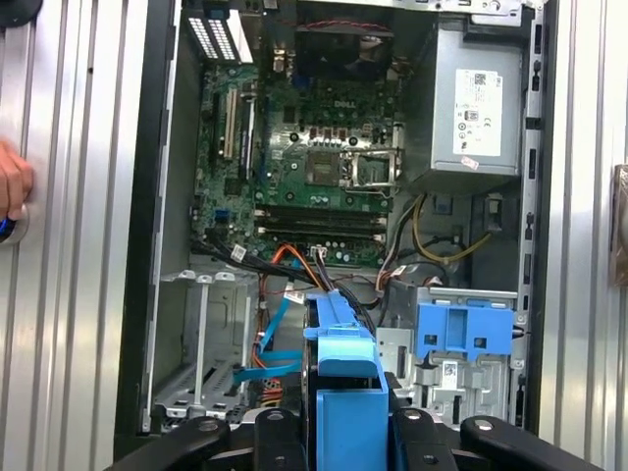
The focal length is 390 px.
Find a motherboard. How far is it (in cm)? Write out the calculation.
Location: (299, 152)
Edge pixels: (198, 155), (397, 176)
Size in the image = √((397 − 198)² + (176 − 155)²) = 200 px
Real size ≈ 24.7 cm
Distance from the camera = focal length × real size ÷ size in the image = 390 × 24.7 ÷ 200 = 48.2 cm
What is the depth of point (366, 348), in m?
0.122
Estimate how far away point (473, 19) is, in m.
0.340
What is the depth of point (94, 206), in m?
0.505
